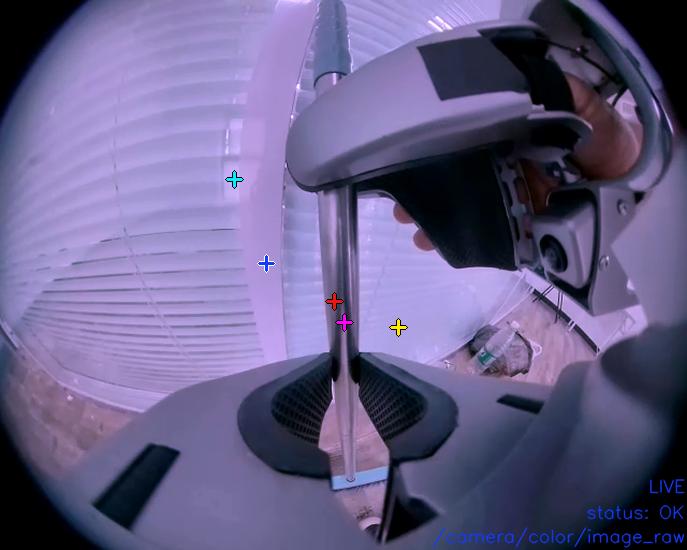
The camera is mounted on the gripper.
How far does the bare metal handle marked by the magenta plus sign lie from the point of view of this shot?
97 millimeters

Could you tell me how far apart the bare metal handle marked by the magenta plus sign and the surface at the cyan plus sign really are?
143 millimeters

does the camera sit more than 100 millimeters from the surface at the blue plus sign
yep

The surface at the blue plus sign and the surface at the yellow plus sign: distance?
324 millimeters

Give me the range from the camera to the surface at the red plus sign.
96 millimeters

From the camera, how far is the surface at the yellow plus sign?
363 millimeters

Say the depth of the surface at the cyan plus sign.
109 millimeters

